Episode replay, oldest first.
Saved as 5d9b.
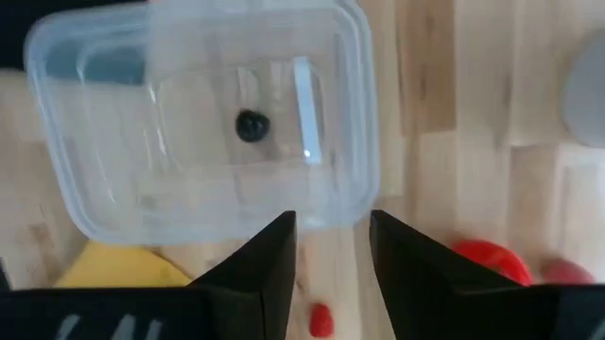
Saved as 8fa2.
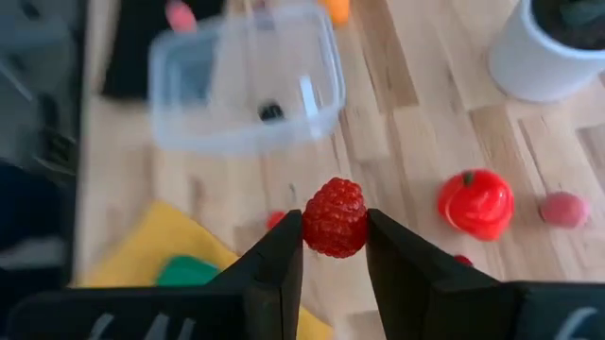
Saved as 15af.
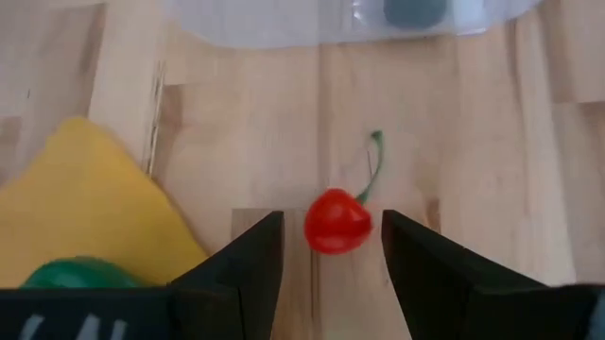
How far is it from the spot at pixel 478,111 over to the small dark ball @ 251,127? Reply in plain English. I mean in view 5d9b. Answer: approx 18.0 cm
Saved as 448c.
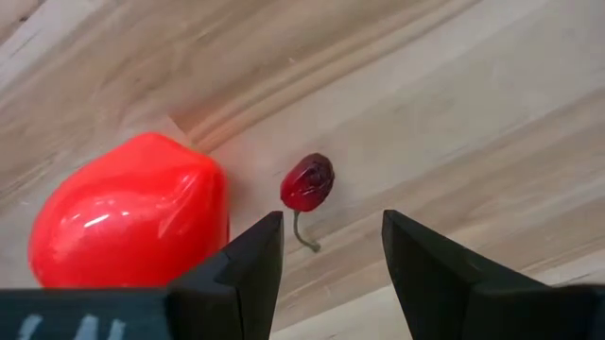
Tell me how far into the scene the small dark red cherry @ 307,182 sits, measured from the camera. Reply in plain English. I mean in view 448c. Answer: 11.4 cm, roughly.
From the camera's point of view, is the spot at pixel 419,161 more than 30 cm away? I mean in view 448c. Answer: No.
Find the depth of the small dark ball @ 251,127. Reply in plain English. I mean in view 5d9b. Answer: The camera is 23.1 cm from the small dark ball @ 251,127.
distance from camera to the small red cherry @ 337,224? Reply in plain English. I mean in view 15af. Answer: It's 11.5 cm away.
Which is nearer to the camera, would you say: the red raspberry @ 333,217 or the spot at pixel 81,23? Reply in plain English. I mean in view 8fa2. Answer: The red raspberry @ 333,217, it seems.
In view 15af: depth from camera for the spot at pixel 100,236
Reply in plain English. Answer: I'd estimate 14.1 cm.
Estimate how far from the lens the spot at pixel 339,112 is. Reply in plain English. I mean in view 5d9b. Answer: I'd estimate 24.3 cm.
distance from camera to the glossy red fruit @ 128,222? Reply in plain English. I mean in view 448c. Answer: 8.5 cm.
